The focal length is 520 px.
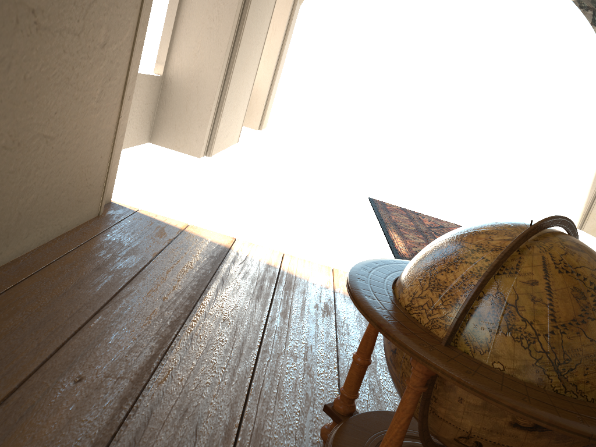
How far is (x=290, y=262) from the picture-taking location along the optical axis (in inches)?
199

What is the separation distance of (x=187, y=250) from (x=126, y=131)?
12.7 ft

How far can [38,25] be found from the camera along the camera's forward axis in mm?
2895

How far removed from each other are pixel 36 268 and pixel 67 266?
8.1 inches

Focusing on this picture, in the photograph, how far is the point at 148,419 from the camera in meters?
2.35

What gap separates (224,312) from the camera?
361 cm

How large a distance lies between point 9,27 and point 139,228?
7.49ft

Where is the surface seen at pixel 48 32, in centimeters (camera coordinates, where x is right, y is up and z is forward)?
(-146, 118, 302)

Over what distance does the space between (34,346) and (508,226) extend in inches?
90.5

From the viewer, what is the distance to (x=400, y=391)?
189 cm

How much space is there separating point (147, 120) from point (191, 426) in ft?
22.8

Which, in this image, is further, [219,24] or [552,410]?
[219,24]

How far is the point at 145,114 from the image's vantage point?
27.0 ft

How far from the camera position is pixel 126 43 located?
417 cm

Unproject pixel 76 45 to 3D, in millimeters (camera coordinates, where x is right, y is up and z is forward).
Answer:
(-1453, 1234, 3385)

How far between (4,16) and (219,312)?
6.97 ft

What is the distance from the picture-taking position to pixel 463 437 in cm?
170

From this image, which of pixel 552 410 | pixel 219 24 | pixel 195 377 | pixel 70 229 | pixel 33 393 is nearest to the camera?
pixel 552 410

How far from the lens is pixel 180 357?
115 inches

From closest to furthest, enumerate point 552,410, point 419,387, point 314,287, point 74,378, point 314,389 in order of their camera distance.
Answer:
point 552,410 → point 419,387 → point 74,378 → point 314,389 → point 314,287

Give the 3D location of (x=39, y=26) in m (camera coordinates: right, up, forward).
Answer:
(-1.46, 1.17, 2.91)

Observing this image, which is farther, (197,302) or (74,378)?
(197,302)

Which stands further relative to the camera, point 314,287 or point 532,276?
point 314,287
